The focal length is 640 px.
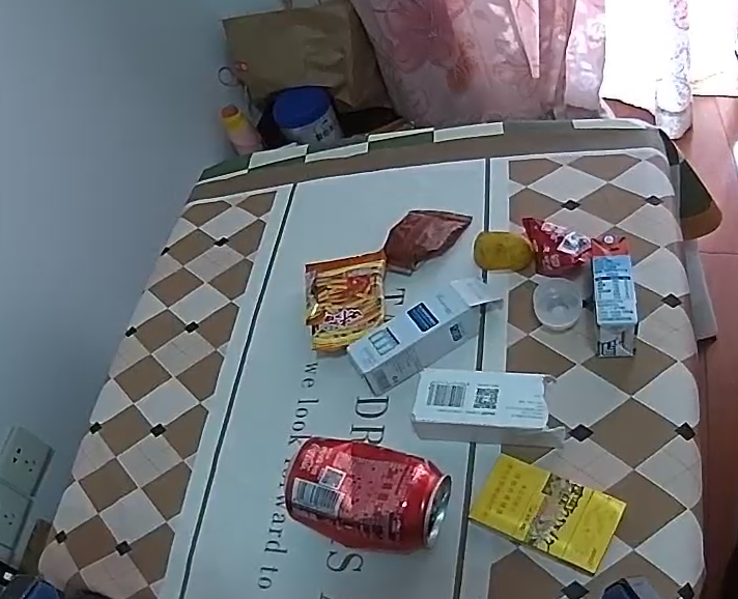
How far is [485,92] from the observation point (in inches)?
49.29

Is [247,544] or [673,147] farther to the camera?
[673,147]

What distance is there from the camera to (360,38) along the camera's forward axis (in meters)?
1.308

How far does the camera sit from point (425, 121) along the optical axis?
1280 mm

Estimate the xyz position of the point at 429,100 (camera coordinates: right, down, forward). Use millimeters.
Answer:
(123, -402, 1241)

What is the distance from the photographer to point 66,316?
38.27 inches

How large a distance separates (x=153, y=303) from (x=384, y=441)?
0.339 meters

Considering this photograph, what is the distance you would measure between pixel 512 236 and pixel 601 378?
152 mm

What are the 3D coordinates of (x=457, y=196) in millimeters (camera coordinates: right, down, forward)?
(91, -107, 648)

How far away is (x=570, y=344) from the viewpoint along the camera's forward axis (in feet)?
1.657

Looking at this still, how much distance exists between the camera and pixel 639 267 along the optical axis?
52.9cm

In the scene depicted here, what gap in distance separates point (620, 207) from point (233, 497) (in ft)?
1.450

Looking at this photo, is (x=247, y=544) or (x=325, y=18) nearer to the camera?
(x=247, y=544)

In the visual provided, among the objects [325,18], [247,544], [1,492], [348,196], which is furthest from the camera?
[325,18]

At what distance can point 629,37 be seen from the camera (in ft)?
3.674

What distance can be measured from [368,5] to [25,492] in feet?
3.387

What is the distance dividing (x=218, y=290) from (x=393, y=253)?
0.198 meters

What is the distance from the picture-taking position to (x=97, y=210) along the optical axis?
104.8 centimetres

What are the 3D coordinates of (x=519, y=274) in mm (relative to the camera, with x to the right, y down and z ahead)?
(135, -25, 564)

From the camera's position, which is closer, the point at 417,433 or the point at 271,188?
the point at 417,433

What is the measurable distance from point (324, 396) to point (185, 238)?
0.317m

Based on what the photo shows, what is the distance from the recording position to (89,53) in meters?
1.013

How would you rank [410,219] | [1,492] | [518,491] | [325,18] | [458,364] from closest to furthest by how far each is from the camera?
[518,491]
[458,364]
[410,219]
[1,492]
[325,18]
